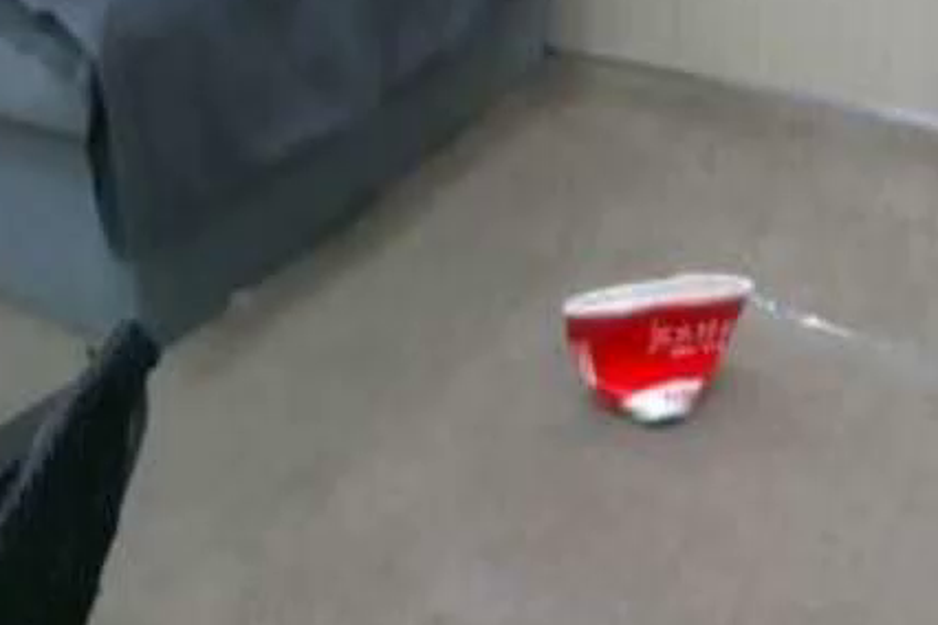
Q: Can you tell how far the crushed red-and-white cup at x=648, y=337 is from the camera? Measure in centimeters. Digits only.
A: 89.2
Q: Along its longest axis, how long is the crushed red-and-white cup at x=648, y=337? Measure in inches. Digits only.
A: 5.1
